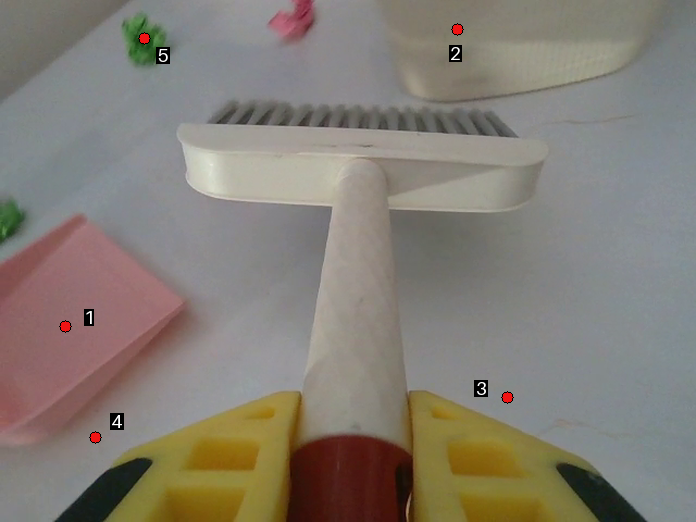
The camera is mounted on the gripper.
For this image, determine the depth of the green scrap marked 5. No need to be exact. Along the camera's viewing axis, the green scrap marked 5 is 50 centimeters out.
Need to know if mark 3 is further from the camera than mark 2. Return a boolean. false
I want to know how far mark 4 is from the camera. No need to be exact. The range from the camera to mark 4 is 25 centimeters.
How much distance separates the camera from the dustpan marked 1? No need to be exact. The dustpan marked 1 has a depth from the camera of 30 centimeters.
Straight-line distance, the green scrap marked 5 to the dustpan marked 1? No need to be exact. The Euclidean distance from the green scrap marked 5 to the dustpan marked 1 measures 37 centimeters.
